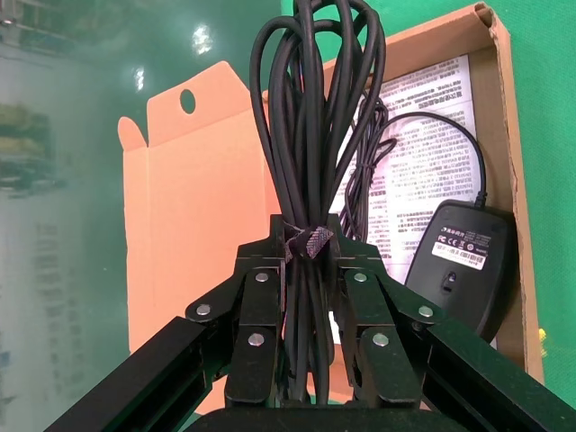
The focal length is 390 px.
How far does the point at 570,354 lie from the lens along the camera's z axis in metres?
0.22

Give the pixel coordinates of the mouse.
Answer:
(463, 261)

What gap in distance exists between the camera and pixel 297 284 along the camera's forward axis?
5.93 inches

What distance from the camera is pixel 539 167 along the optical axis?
226 mm

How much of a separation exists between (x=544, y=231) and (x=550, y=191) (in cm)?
2.3

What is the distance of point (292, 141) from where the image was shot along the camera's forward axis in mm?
147

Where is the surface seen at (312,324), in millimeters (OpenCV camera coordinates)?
(10, 43, 154)

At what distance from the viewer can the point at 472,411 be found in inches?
3.57

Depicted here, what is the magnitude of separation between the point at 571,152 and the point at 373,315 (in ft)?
0.61

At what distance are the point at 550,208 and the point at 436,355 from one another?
171 mm

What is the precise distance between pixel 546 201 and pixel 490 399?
0.18 m

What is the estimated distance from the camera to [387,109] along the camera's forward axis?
282mm

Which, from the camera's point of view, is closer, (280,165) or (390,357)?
(390,357)

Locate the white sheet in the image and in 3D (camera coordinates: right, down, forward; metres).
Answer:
(427, 135), at (0.094, -0.054, 0.265)

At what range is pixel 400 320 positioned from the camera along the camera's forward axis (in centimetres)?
10.8

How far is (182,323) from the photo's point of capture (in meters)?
0.10

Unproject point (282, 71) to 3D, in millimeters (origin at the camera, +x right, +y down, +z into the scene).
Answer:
(-2, -52, 141)

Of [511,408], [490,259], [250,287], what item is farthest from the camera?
[490,259]

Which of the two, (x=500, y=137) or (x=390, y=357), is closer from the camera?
(x=390, y=357)

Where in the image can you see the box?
[507, 135]
